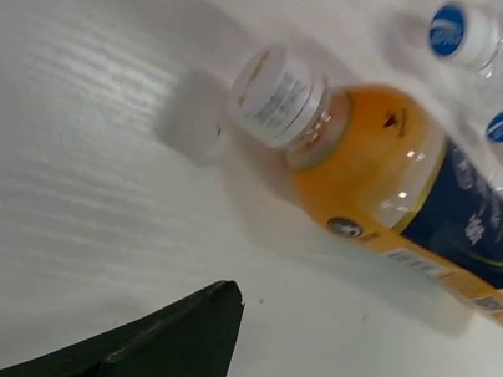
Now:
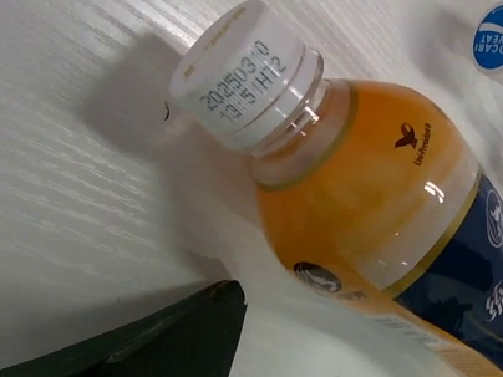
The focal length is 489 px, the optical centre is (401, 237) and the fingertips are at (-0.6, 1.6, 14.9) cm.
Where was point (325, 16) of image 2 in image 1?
[316, 40]
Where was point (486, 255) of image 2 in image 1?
[459, 196]
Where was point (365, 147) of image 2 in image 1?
[362, 132]
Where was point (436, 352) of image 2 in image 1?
[438, 279]
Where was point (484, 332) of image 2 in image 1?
[471, 255]
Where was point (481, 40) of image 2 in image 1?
[434, 35]
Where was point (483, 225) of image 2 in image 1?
[453, 174]
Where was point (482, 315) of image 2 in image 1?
[465, 241]
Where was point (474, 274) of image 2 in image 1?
[454, 211]
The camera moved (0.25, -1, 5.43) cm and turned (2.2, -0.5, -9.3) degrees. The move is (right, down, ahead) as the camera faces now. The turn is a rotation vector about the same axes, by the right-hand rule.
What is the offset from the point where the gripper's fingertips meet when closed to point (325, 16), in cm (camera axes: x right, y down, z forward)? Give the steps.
Same point in image 1: (316, 40)
Lens distortion: small
Corrected for the turn = (316, 40) rotated by (-2.2, 0.5, 9.3) degrees = (353, 51)
Shift in y = 51 - 16 = 35 px
Pixels from centre = 51 - 237 = -186 px
Depth = (focal length × move down - pixels from centre × move ahead) / shift = (489 × (-1) - (-186) × 5.43) / 35 = (-489 - (-1009.98)) / 35 = 520.98 / 35 = 14.9 cm
Right of the camera = (x - centre x) × depth / focal length = (325 - 401) × 14.9 / 489 = -2.3 cm
Down from the camera = (y - centre y) × depth / focal length = (16 - 237) × 14.9 / 489 = -6.7 cm
From the fingertips = (right, down, depth) - fingertips = (-2.3, -6.7, 14.9) - (-0.6, 1.6, 14.9) = (-1.7, -8.3, 0.0) cm
Is that point where the fingertips would close? no
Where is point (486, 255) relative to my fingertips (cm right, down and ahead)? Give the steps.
Same point in image 1: (459, 196)
Lens distortion: small
Corrected for the turn = (459, 196) rotated by (-2.2, 0.5, 9.3) degrees = (468, 225)
Shift in y = 225 - 255 = -30 px
Pixels from centre = 225 - 237 = -12 px
Depth = (focal length × move down - pixels from centre × move ahead) / shift = (489 × (-1) - (-12) × 5.43) / (-30) = (-489 - (-65.16)) / (-30) = -423.84 / (-30) = 14.1 cm
Right of the camera = (x - centre x) × depth / focal length = (486 - 401) × 14.1 / 489 = 2.5 cm
Down from the camera = (y - centre y) × depth / focal length = (255 - 237) × 14.1 / 489 = 0.5 cm
From the fingertips = (right, down, depth) - fingertips = (2.5, 0.5, 14.1) - (-0.6, 1.6, 14.9) = (3.1, -1.1, -0.8) cm
Is that point where the fingertips would close? maybe
